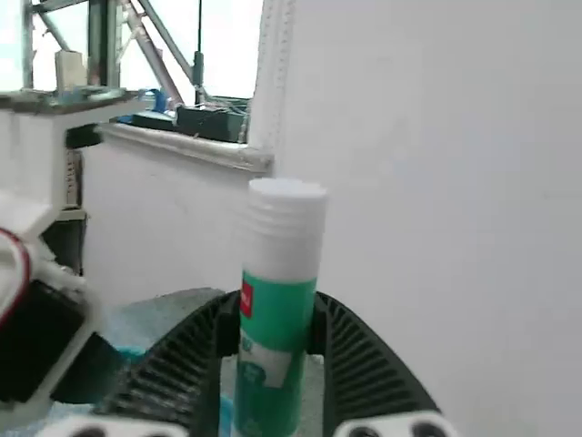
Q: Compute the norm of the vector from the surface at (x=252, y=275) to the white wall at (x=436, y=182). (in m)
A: About 0.38 metres.
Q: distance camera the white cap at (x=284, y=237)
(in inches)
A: About 4 inches.
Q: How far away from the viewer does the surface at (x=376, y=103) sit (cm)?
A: About 50 centimetres.
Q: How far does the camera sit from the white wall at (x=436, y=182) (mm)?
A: About 453 millimetres.
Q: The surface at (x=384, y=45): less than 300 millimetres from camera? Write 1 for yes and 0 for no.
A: 0
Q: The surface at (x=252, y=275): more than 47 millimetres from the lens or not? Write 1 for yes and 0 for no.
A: 1
